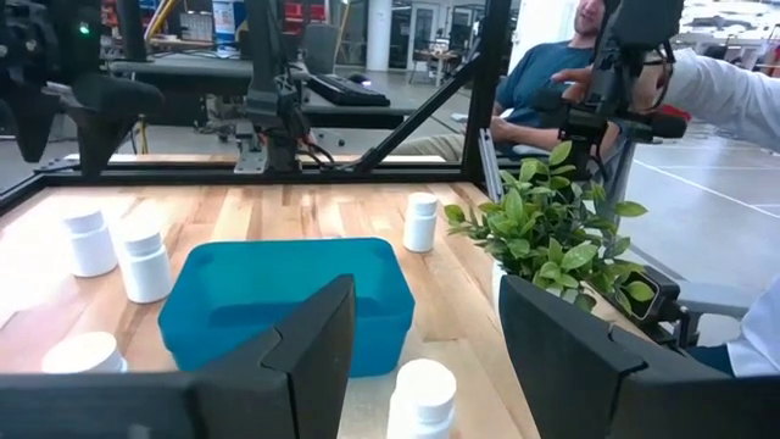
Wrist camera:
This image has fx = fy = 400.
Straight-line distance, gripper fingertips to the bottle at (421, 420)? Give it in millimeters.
151 millimeters
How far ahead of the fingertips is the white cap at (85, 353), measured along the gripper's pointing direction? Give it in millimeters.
97 millimeters
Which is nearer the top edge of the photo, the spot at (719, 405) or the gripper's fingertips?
the gripper's fingertips
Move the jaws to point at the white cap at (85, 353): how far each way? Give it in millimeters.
195 millimeters left, 98 millimeters down
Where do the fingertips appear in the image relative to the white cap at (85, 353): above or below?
above
